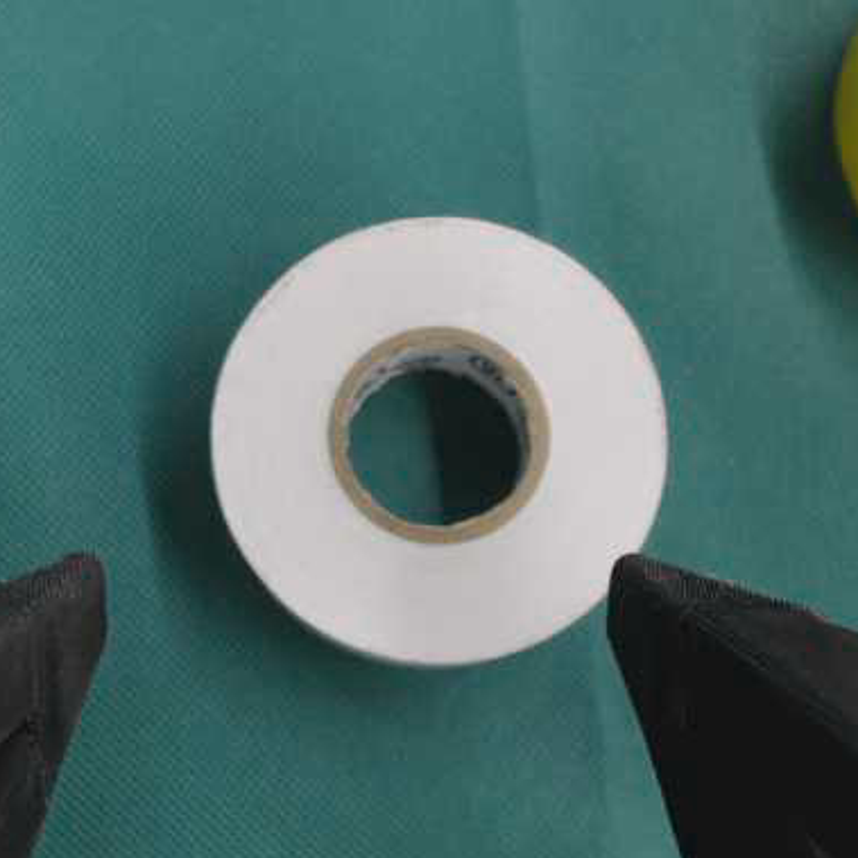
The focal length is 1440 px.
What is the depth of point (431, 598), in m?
0.234
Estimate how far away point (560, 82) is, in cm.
26.6
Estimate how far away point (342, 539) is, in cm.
23.5
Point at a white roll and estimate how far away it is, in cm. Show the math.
Location: (474, 299)
Edges: (212, 458), (664, 425)
Apparent size = sqrt((664 - 212)^2 + (458 - 425)^2) = 453 px
Actual size: about 7.5 cm
Depth = focal length * actual size / apparent size = 1440 * 7.5 / 453 = 23.8 cm
